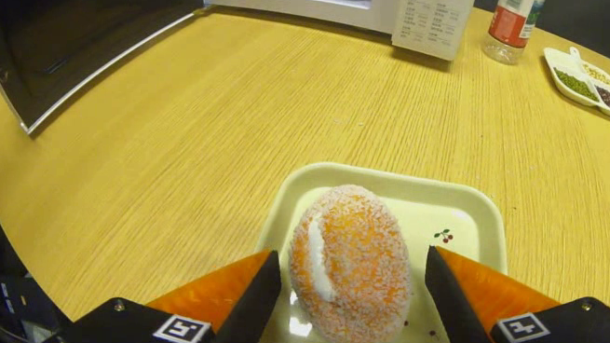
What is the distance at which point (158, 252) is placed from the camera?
0.174 metres

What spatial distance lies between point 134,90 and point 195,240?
208 millimetres

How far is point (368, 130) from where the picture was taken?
0.788 feet

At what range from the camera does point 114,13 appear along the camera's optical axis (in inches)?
10.40

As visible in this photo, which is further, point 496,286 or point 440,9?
point 440,9

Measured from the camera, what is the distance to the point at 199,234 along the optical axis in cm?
18.4

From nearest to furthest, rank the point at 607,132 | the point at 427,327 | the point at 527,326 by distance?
the point at 527,326
the point at 427,327
the point at 607,132

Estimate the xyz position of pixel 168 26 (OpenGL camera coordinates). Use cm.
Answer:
(-20.5, 22.0, -34.6)

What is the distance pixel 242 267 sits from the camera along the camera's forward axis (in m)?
0.134

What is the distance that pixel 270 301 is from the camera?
13.5cm

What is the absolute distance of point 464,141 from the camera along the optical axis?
232 mm

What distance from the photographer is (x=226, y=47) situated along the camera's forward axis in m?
0.328

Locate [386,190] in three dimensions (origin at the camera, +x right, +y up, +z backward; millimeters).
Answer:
(52, -15, -188)

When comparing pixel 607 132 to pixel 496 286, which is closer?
pixel 496 286

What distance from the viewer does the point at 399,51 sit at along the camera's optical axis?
32.7 cm

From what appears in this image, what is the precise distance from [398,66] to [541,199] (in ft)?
0.727

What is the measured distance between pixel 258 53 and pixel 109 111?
0.185m

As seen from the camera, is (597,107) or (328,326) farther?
(597,107)

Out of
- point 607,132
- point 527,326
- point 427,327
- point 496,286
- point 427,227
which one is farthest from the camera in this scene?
point 607,132

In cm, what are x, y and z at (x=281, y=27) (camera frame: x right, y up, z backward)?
(-3.8, 21.8, -36.1)

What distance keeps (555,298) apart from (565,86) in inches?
12.31

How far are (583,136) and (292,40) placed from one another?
381 millimetres

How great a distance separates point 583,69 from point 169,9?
2.114ft
